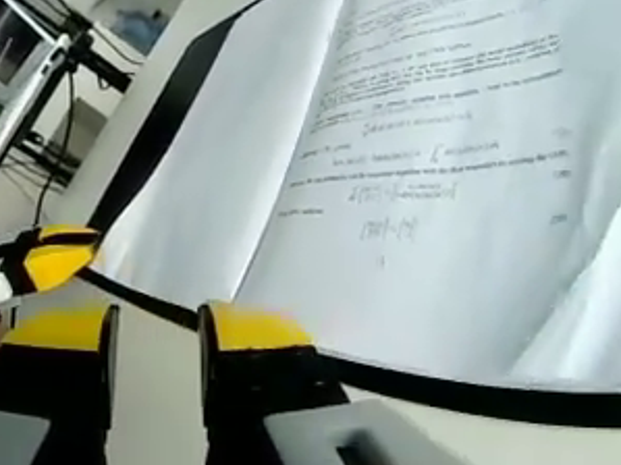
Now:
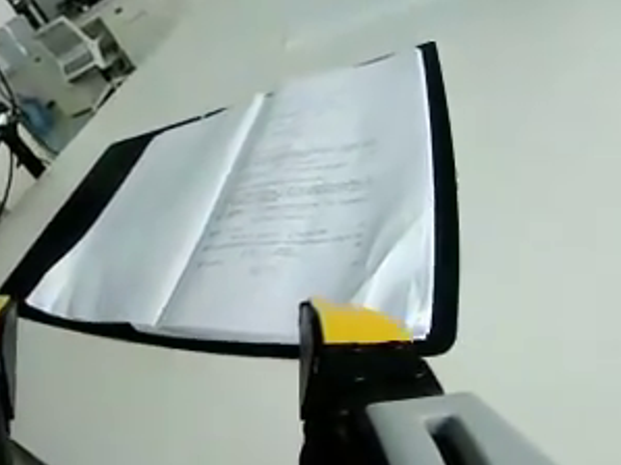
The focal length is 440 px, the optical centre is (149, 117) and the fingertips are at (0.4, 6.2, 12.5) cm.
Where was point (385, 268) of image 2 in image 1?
[620, 232]
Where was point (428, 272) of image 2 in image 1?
out of view
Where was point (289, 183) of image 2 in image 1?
[418, 59]
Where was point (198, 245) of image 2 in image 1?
[286, 177]
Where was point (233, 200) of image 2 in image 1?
[333, 96]
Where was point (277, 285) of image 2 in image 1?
[416, 258]
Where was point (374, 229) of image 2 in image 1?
[589, 141]
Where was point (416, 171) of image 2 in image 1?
out of view
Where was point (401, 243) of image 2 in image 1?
out of view
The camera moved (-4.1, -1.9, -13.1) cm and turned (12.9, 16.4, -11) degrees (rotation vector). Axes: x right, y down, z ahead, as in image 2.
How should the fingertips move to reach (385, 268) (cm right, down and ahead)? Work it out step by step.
Same point in image 1: (620, 232)
Lens distortion: too large to triangulate
Depth ~ 20.7 cm
Right of the camera ~ 13.0 cm
Down from the camera ~ 8.3 cm
From the fingertips = (right, down, depth) - fingertips = (13.0, 8.3, 20.7) - (0.4, 6.2, 12.5) = (12.6, 2.1, 8.2) cm
Would closing now pinch that exact spot? no
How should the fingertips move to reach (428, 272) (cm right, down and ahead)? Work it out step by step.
Same point in image 1: out of view, so can't triangulate
Depth ~ 19.0 cm
Right of the camera ~ 14.9 cm
Down from the camera ~ 8.3 cm
From the fingertips = (right, down, depth) - fingertips = (14.9, 8.3, 19.0) - (0.4, 6.2, 12.5) = (14.5, 2.1, 6.5) cm
Would closing now pinch that exact spot? no
